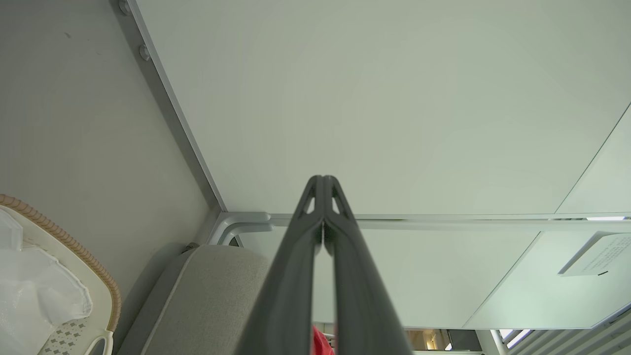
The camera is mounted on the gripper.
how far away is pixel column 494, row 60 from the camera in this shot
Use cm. around 48 centimeters
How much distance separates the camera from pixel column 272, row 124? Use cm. around 63 centimeters
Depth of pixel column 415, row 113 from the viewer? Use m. around 0.57 meters
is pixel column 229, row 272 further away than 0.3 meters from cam yes
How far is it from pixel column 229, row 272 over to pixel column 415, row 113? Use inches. around 23 inches
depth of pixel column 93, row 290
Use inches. around 14 inches
